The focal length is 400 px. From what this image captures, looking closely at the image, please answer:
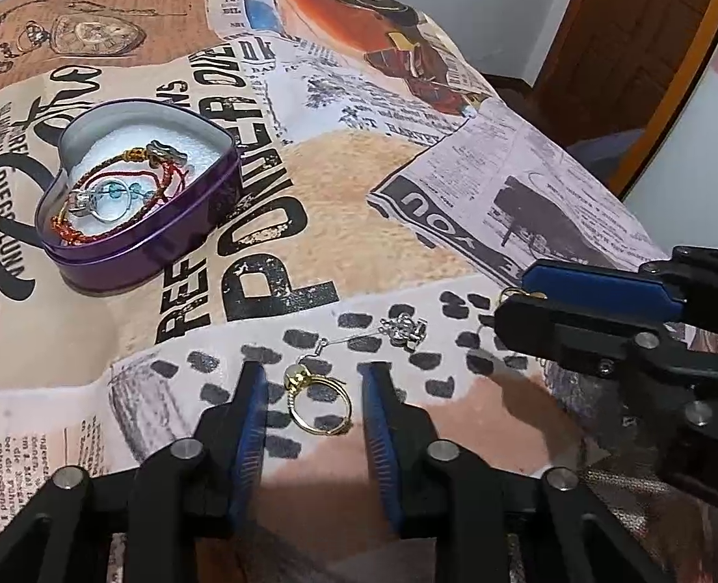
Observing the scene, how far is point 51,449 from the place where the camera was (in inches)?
4.19

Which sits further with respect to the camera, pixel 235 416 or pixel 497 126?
pixel 497 126

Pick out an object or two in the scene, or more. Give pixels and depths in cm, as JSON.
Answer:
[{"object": "purple heart-shaped tin", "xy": [160, 240], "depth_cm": 15.7}, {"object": "bed cover", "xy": [349, 168], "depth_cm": 19.6}]

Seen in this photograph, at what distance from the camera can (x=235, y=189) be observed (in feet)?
0.606

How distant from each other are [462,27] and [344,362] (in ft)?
6.300

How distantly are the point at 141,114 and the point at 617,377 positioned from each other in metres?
0.239

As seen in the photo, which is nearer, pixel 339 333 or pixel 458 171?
pixel 339 333

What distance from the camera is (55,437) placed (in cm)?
11.0

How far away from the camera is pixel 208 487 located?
0.069 meters

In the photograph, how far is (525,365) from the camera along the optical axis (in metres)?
0.145

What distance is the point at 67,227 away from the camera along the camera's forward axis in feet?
0.473

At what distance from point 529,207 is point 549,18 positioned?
6.924 feet

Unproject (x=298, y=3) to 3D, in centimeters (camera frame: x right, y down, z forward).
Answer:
(-8.4, -45.7, 50.9)

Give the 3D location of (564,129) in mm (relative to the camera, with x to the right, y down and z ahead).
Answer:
(1104, -831, 1783)

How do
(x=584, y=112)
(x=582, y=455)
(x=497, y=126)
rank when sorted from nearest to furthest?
(x=582, y=455)
(x=497, y=126)
(x=584, y=112)

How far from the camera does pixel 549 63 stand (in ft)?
5.592

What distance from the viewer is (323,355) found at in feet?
0.433

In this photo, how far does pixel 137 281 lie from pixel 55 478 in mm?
118
